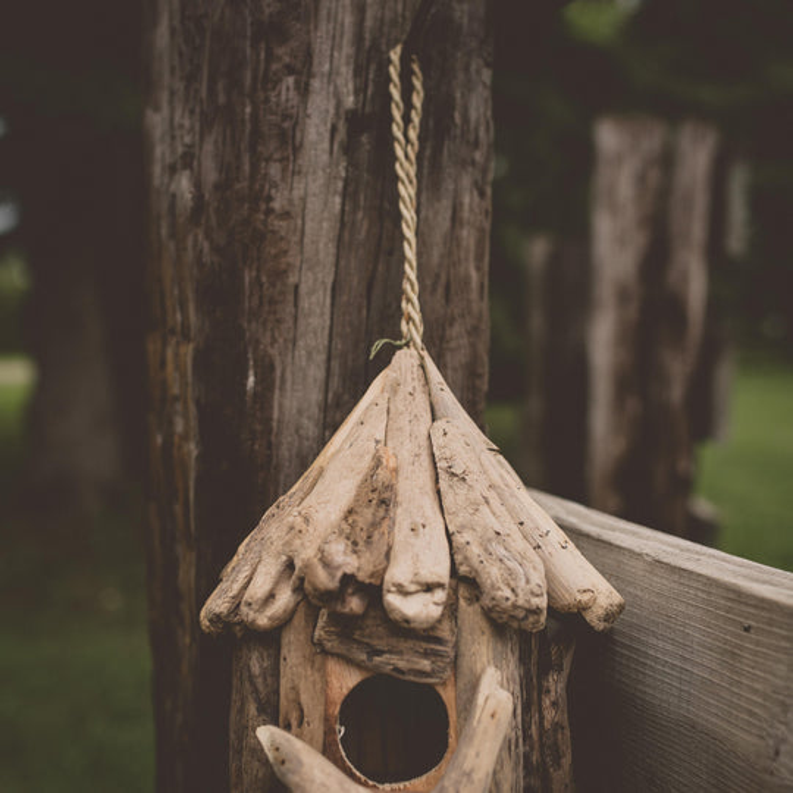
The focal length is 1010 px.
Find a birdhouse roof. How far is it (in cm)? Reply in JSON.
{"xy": [407, 524], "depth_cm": 52.1}
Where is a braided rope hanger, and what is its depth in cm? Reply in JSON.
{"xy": [406, 194], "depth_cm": 58.3}
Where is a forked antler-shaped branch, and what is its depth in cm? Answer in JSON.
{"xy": [455, 776], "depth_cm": 48.7}
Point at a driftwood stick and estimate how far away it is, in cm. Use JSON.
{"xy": [416, 505], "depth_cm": 53.0}
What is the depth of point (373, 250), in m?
0.622
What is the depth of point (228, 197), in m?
0.617
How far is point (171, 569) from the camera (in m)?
0.667
